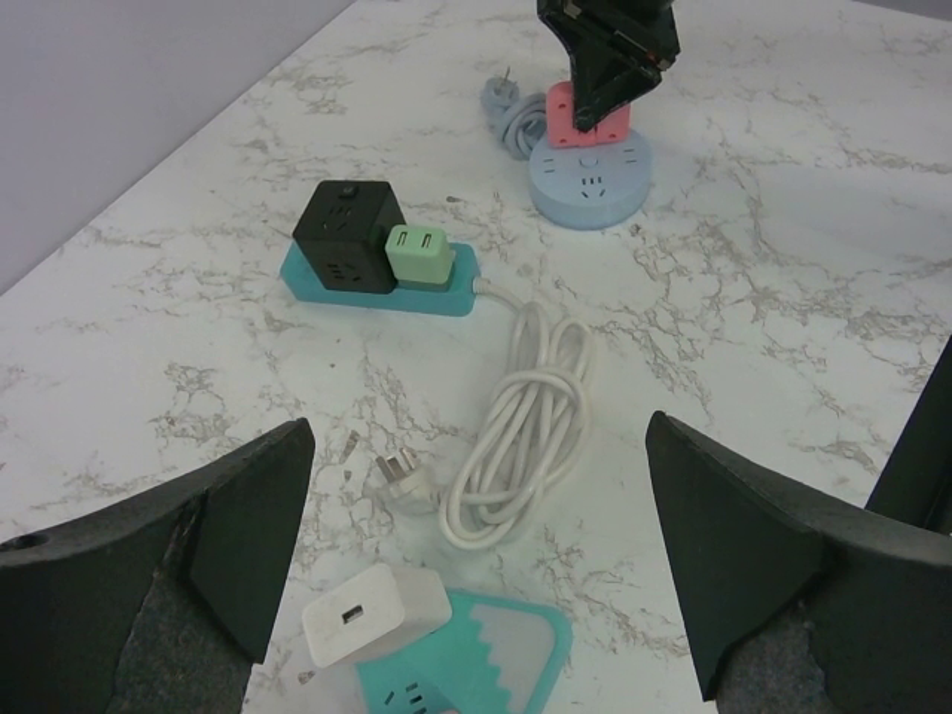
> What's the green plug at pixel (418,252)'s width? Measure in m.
Looks like 0.046 m.
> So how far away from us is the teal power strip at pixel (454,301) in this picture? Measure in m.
Somewhere near 0.443 m.
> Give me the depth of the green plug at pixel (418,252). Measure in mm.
Around 402 mm.
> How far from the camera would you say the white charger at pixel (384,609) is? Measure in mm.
Looks like 275 mm.
